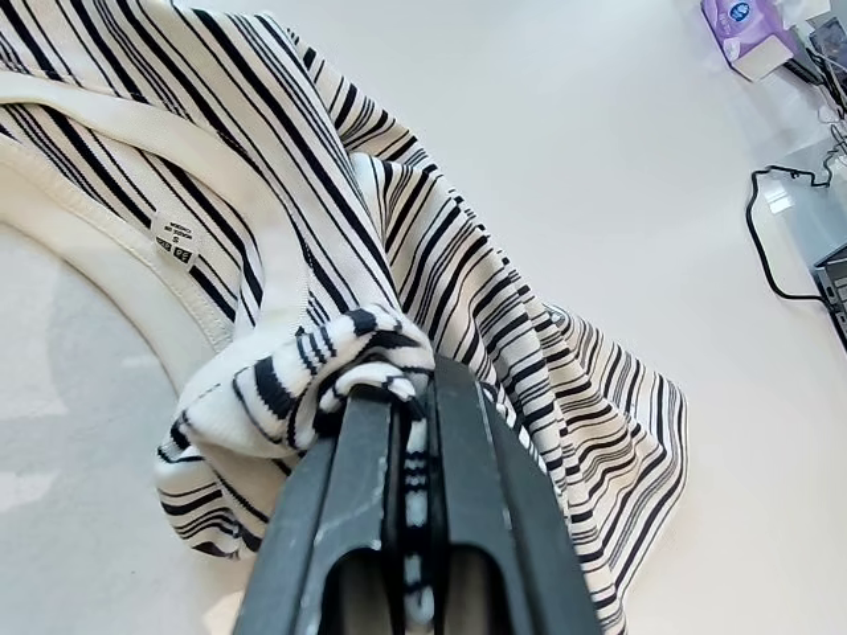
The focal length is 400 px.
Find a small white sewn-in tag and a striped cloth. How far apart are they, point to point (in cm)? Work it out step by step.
Small white sewn-in tag: at (178, 237), depth ~ 13.3 cm
Striped cloth: at (440, 270), depth ~ 14.5 cm
Offset in the image plane ~ 8.7 cm
Depth offset = 14.5 - 13.3 = 1.2 cm
Straight-line distance = sqrt(offset in the image plane**2 + depth offset**2) = sqrt(8.7**2 + 1.2**2) = 8.8 cm
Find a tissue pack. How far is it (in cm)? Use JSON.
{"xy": [757, 45], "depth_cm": 58.4}
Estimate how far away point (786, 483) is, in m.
0.316
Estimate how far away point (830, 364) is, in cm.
44.5
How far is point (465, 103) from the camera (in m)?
0.246
